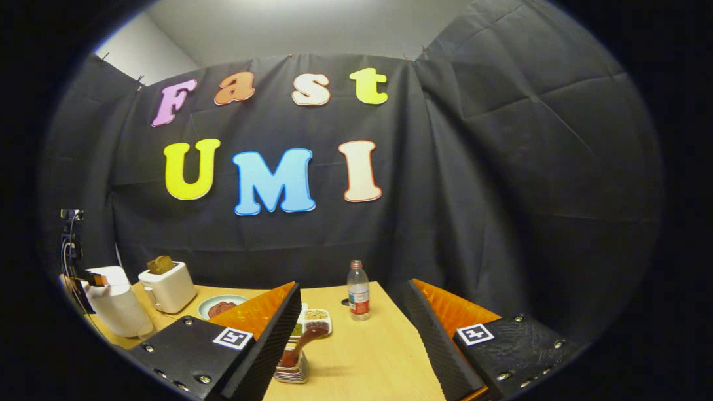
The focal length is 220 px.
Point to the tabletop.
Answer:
(363, 369)

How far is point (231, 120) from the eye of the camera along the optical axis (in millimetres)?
789

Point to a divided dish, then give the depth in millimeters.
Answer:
(315,320), 516 millimeters

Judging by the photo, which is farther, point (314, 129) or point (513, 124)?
point (314, 129)

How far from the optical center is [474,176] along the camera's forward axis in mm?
709

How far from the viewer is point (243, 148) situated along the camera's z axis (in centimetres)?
80.5

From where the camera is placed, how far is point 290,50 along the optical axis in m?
1.093

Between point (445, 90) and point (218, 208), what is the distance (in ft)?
3.895

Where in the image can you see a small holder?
(292, 370)

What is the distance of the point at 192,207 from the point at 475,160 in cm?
121.0

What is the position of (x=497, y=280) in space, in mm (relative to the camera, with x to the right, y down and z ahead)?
(494, 322, 560)

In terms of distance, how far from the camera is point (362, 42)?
1.235m

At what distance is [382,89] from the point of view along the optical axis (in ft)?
3.160

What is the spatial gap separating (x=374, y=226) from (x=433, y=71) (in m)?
0.939

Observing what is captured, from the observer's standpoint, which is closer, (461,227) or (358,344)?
(358,344)

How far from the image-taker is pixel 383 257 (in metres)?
0.935

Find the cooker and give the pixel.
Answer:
(117,307)

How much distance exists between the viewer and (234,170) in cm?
79.4

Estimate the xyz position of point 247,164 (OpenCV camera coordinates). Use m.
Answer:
(-0.468, -0.174, 0.809)

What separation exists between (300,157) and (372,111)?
17.21 inches

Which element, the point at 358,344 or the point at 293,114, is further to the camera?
the point at 293,114

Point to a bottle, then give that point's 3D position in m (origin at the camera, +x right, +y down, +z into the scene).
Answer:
(358,290), at (0.007, 0.281, 0.529)
